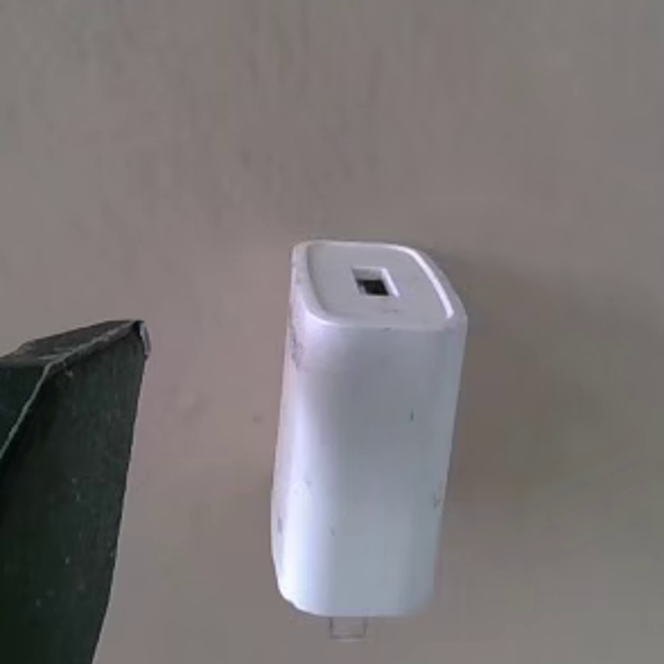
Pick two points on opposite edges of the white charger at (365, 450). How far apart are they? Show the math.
Actual size ≈ 5.7 cm
Opposite edges: (352, 619), (383, 245)
Apparent size = √((383 − 352)² + (619 − 245)²) = 375 px
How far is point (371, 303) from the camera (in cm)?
12.5
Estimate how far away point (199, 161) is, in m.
0.143
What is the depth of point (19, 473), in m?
0.067
